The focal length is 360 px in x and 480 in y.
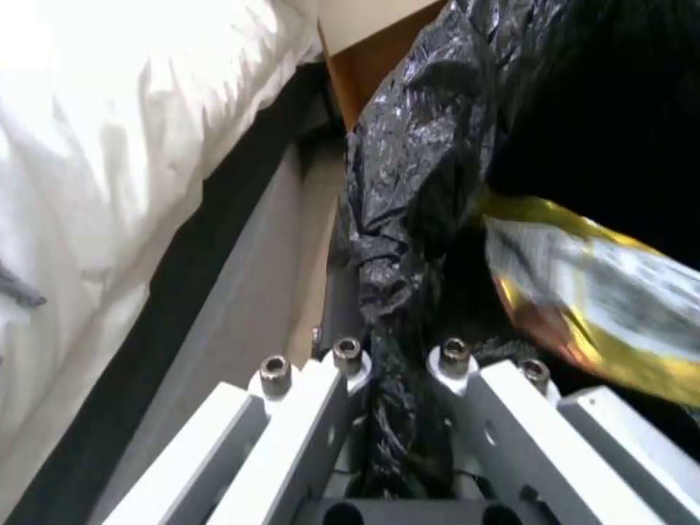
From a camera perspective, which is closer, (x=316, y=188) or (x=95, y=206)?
(x=95, y=206)

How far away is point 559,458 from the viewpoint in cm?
6.4

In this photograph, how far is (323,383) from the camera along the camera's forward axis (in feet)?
0.287

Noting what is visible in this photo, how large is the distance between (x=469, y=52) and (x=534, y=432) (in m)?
0.086

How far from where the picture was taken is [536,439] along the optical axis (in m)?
0.068

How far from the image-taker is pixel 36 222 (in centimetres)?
29.5

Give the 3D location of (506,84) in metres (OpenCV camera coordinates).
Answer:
(0.051, -0.045, 0.118)

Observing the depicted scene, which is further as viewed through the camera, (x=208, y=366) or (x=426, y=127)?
(x=208, y=366)

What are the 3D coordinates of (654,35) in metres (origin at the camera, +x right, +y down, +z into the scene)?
(0.120, -0.069, 0.140)

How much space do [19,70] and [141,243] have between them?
6.03 inches

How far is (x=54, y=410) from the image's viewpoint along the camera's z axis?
0.993 ft

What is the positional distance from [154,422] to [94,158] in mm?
229

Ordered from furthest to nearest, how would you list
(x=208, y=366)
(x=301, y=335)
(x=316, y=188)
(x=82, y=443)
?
(x=316, y=188)
(x=301, y=335)
(x=208, y=366)
(x=82, y=443)

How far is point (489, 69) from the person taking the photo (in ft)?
0.375

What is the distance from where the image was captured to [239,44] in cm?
65.4

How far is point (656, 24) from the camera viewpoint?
138 mm

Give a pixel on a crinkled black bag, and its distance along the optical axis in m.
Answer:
(408, 181), 0.111 m

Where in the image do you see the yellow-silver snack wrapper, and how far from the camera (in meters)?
(604, 299), 0.120 meters

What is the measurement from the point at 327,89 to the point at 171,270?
0.911 m
